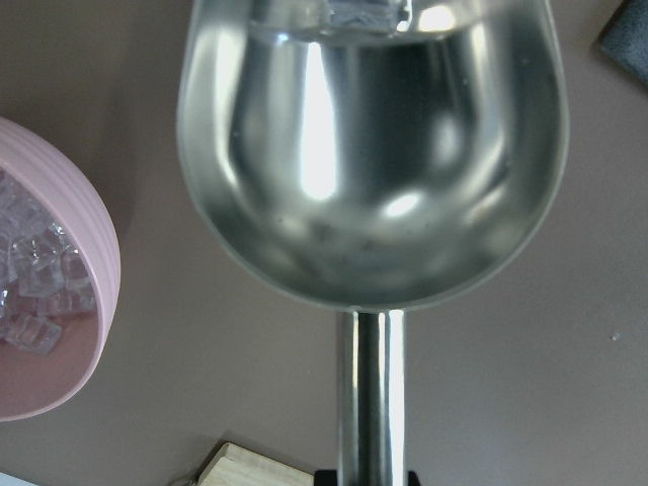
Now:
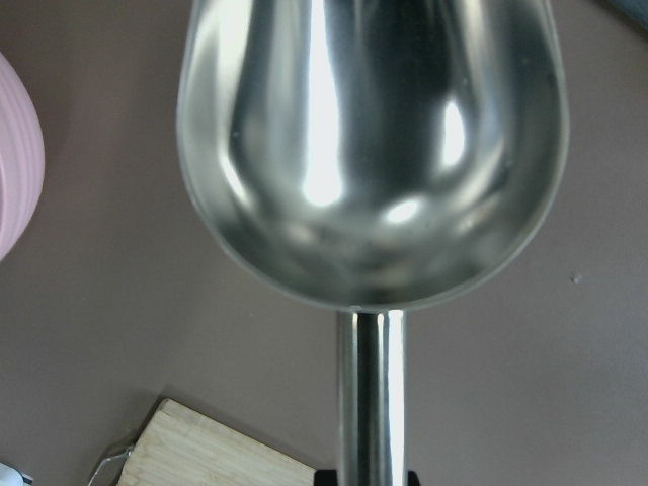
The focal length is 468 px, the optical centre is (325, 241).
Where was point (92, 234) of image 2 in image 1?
[157, 307]
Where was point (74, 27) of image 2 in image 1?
[140, 126]
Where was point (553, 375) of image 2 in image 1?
[586, 414]
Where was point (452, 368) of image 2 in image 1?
[494, 411]
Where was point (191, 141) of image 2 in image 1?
moved
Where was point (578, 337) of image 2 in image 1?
[612, 384]
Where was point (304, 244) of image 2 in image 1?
moved
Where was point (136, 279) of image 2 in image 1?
[199, 344]
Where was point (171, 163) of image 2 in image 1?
hidden
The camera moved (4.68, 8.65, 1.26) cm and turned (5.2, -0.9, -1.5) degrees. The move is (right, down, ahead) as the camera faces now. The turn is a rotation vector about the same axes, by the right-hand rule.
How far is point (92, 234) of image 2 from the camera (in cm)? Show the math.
Match in image 1: (157, 307)
Lens distortion: small
Corrected for the turn = (157, 307) rotated by (-5.2, 0.9, 1.5) degrees = (160, 346)
Parallax in y = 346 − 234 = 112 px
Pixels from centre = 346 − 241 = 105 px
Depth = (focal length × move down − pixels from centre × move ahead) ÷ parallax = (468 × 8.65 − 105 × 1.26) ÷ 112 = (4048.2 − 132.3) ÷ 112 = 3915.9 ÷ 112 = 35.0 cm
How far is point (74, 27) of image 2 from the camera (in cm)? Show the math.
Match in image 1: (140, 126)
Lens distortion: small
Corrected for the turn = (140, 126) rotated by (-5.2, 0.9, 1.5) degrees = (154, 166)
Parallax in y = 166 − 27 = 139 px
Pixels from centre = 166 − 241 = -75 px
Depth = (focal length × move down − pixels from centre × move ahead) ÷ parallax = (468 × 8.65 − (-75) × 1.26) ÷ 139 = (4048.2 − (-94.5)) ÷ 139 = 4142.7 ÷ 139 = 29.8 cm
